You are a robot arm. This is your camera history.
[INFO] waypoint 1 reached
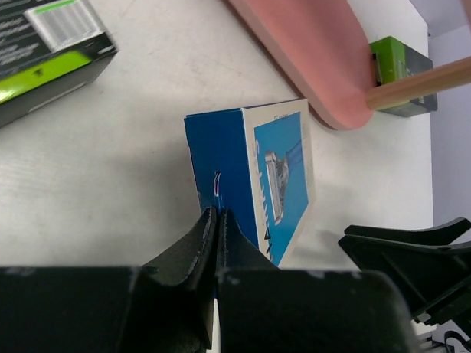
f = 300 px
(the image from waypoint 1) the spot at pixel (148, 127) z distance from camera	24.6 cm.
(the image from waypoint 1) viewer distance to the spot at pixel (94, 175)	21.5 cm.
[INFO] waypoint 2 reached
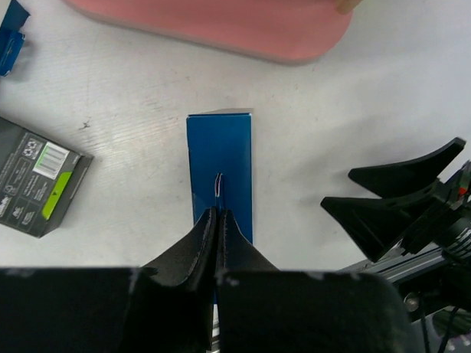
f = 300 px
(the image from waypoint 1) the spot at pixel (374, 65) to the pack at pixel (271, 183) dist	37.8 cm.
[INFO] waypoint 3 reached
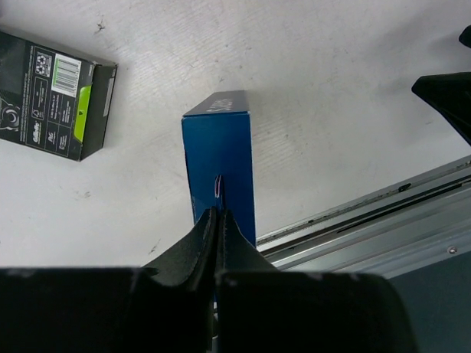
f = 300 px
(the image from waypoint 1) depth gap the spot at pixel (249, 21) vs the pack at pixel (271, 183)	12.1 cm.
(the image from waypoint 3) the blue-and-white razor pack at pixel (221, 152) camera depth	15.2 cm.
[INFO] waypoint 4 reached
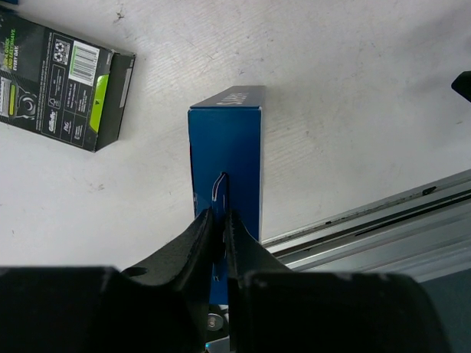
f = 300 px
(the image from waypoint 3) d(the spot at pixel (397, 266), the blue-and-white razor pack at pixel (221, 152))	35.2 cm.
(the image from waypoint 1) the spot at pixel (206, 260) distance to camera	8.3 cm.
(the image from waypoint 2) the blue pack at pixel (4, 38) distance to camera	31.4 cm.
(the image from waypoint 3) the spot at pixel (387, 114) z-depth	33.0 cm.
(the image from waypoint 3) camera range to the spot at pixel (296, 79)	31.7 cm.
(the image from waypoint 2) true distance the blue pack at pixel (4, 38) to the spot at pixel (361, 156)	46.5 cm.
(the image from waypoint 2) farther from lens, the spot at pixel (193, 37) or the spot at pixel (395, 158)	The spot at pixel (395, 158).
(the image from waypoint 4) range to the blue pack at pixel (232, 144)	15.1 cm.
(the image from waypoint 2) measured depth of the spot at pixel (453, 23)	47.5 cm.
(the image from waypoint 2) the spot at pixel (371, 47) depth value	44.2 cm.
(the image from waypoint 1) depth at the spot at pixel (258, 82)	33.6 cm.
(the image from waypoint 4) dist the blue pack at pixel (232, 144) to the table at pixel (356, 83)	21.3 cm.
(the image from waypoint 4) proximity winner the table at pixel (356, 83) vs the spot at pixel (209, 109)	The spot at pixel (209, 109).
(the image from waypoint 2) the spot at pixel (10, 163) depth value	29.0 cm.
